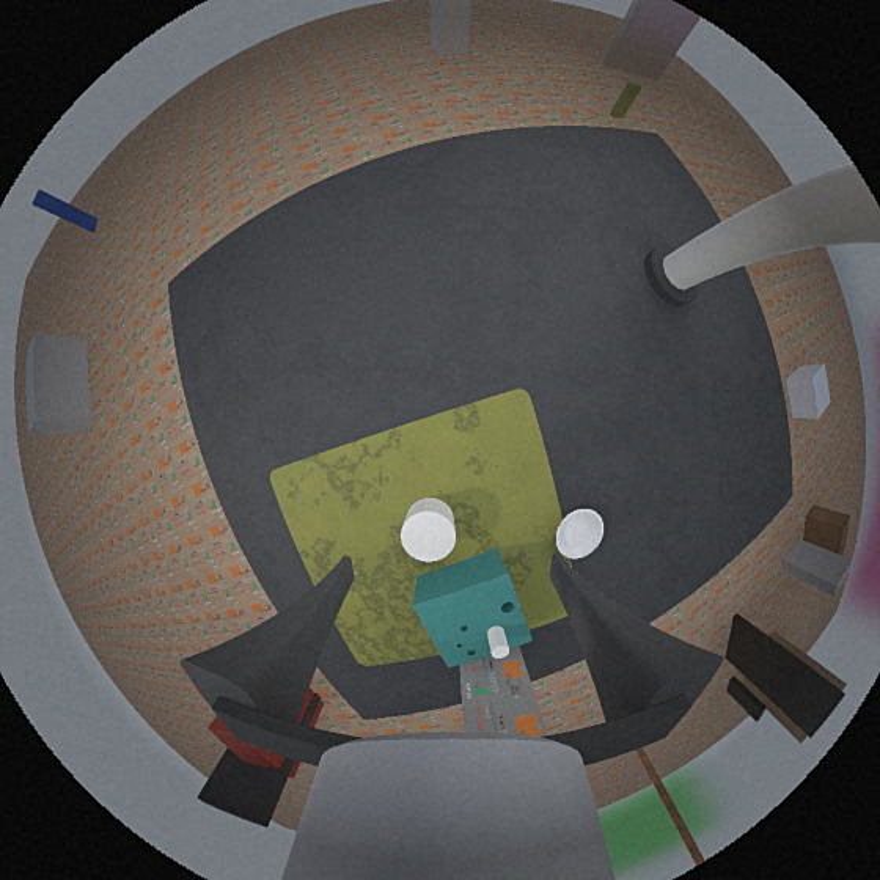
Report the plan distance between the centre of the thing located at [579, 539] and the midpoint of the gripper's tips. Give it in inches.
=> 6.5
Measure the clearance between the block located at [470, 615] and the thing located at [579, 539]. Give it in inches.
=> 2.5
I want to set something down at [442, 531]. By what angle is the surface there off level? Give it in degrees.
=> 1
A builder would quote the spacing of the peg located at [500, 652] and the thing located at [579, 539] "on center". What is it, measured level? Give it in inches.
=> 5.4
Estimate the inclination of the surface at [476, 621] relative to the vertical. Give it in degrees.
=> 89
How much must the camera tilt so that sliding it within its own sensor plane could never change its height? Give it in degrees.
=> 4
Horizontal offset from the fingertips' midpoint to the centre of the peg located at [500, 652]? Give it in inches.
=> 6.1
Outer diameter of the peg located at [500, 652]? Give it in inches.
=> 0.7
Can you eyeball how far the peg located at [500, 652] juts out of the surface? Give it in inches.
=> 1.3
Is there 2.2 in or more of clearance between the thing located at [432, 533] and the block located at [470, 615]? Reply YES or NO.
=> NO
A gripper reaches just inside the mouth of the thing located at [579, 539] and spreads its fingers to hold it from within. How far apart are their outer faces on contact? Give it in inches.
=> 2.3
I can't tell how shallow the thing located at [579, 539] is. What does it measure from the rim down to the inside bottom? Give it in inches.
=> 0.4
